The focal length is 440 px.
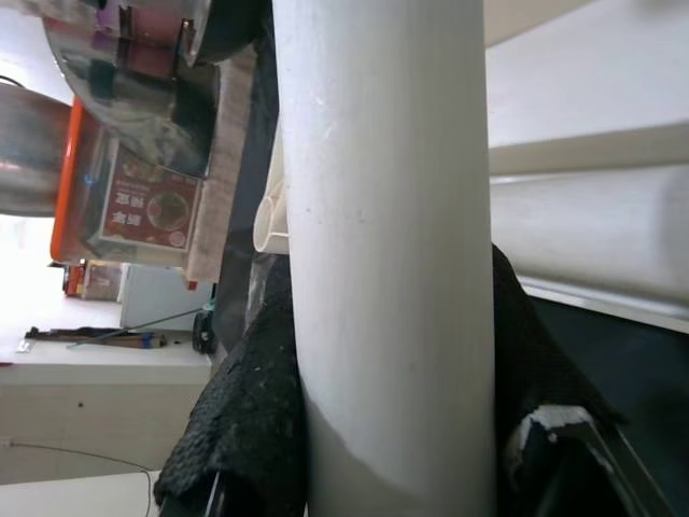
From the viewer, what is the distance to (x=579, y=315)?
0.15 m

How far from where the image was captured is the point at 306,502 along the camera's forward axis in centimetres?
6.3

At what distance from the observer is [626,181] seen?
138 mm

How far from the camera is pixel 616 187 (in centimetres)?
14.0

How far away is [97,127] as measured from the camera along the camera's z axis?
2.818ft

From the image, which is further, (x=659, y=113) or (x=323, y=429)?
(x=659, y=113)

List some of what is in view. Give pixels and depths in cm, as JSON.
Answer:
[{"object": "leg", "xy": [388, 248], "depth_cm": 5.7}]

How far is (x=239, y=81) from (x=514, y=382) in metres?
0.98

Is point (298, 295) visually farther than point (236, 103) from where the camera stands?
No

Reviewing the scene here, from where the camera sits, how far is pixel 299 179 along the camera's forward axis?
2.45 inches

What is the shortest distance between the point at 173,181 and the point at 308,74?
953 mm

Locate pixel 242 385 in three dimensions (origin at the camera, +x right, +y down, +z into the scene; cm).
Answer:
(-1.5, 1.8, 6.0)

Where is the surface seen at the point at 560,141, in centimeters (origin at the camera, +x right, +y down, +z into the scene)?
(7.5, -4.0, 15.4)

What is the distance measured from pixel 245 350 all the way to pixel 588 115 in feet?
0.45

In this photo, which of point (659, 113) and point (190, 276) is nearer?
point (659, 113)

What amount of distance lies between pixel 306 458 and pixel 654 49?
0.490ft

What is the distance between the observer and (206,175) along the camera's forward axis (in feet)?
3.06

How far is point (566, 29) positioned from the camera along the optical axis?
6.12 inches
